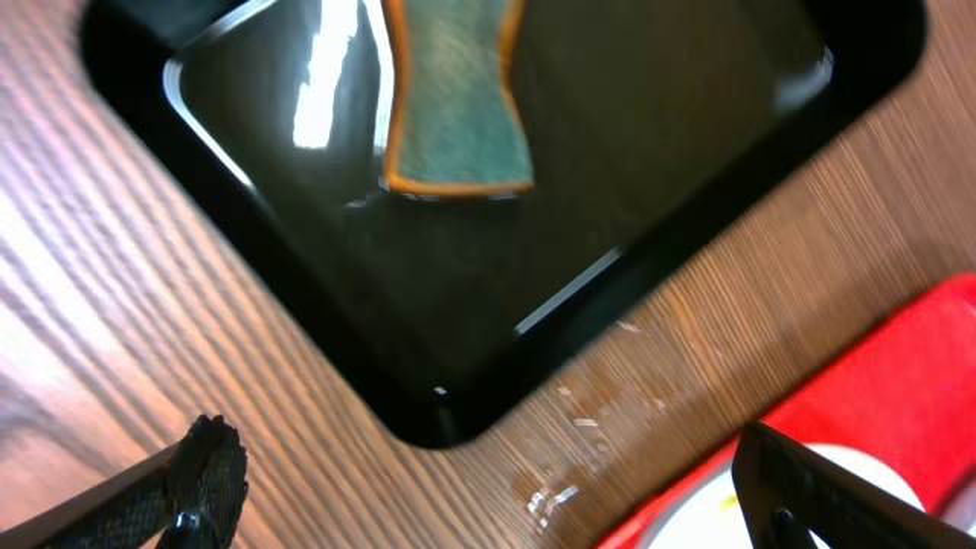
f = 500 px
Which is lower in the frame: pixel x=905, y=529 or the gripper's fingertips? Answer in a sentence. Pixel x=905, y=529 is lower in the frame.
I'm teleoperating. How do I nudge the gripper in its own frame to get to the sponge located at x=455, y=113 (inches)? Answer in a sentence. It's 0.5 in to the left, 1.8 in up and 4.4 in forward.
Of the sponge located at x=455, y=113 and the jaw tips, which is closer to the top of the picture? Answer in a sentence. The sponge located at x=455, y=113 is nearer the top of the picture than the jaw tips.
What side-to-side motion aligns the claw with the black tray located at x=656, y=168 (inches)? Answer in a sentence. That's 3.0 in to the right.
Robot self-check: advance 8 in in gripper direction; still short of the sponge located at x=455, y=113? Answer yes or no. No.
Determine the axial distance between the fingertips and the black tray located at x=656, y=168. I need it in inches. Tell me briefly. Looks like 6.1 in.
